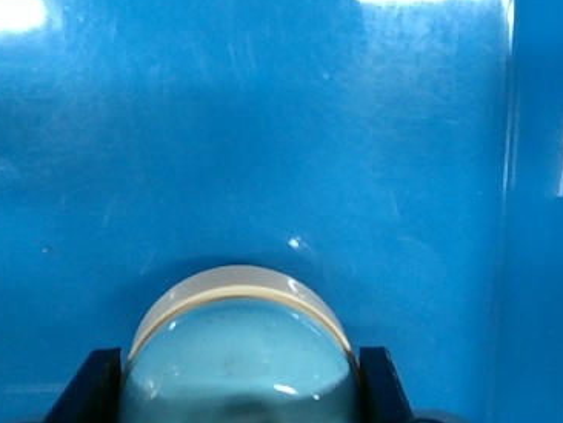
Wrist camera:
The distance from the camera to the blue bell at [240, 391] comes out to 13 centimetres.
The distance separating the blue bell at [240, 391] and point [166, 73] is roughly 9 centimetres.
The distance separating point [551, 114] and point [296, 163] is roughly 7 centimetres.
Point [382, 329] lies at roughly 18 centimetres from the camera.
Point [479, 362] is more remote from the camera than point [551, 114] by 3 centimetres.
